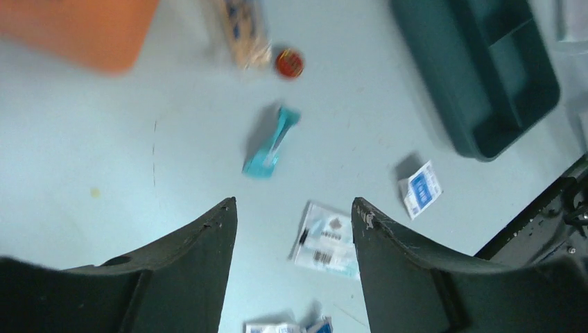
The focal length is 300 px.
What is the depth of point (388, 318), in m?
0.088
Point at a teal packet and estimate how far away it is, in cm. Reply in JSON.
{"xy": [270, 142], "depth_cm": 26.1}
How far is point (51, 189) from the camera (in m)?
0.222
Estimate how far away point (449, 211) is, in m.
0.344
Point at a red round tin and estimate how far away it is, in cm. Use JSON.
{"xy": [289, 62], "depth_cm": 27.0}
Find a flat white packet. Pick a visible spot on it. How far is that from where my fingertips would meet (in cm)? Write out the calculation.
Where the fingertips would meet: at (292, 205), depth ≈ 14.9 cm
Flat white packet: at (326, 239), depth ≈ 29.2 cm
Ahead = object depth - fingertip depth = 29.2 - 14.9 = 14.3 cm
Right of the fingertips ≈ 3.1 cm
Down from the fingertips ≈ 5.2 cm
Distance = sqrt(ahead^2 + right^2 + down^2) = sqrt(14.3^2 + 3.1^2 + 5.2^2) = 15.5 cm
